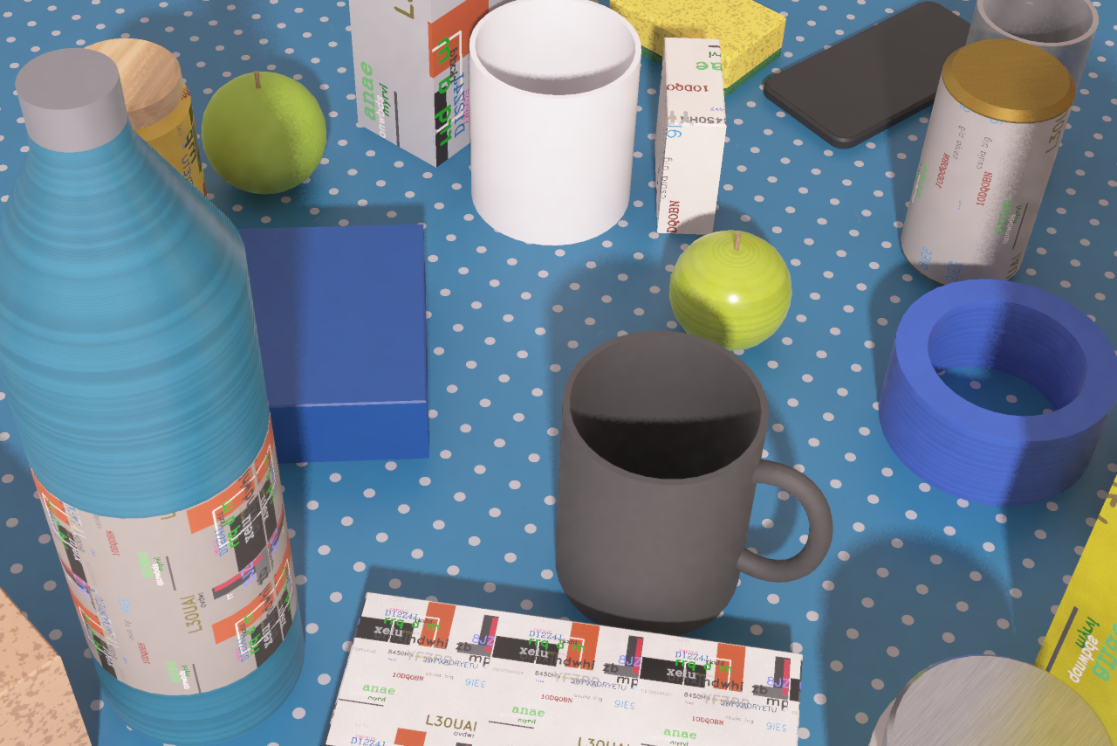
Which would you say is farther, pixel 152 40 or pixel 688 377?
pixel 152 40

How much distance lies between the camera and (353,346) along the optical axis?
78.7 cm

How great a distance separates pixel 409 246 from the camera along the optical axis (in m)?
0.836

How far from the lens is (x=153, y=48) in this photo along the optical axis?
820mm

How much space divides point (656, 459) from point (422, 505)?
11.3 centimetres

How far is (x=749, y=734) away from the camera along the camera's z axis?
0.671 metres

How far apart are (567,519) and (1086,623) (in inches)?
8.55

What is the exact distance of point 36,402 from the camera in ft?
1.761

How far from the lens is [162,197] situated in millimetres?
514

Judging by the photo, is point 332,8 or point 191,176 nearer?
point 191,176

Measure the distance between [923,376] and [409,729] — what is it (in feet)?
0.965

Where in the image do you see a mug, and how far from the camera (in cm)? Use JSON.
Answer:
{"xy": [552, 141], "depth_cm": 84.7}

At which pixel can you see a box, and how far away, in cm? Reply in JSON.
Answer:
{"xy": [689, 135], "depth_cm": 85.8}

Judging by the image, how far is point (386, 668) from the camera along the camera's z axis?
68.7 cm

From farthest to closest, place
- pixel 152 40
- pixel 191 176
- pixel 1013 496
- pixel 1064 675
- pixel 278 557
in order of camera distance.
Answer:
pixel 152 40
pixel 191 176
pixel 1013 496
pixel 1064 675
pixel 278 557

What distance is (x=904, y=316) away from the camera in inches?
31.62

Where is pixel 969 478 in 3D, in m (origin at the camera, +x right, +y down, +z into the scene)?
(0.194, 0.050, 0.776)

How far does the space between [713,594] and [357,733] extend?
16.6 centimetres

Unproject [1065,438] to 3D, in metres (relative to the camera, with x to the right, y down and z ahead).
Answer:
(0.233, 0.030, 0.754)
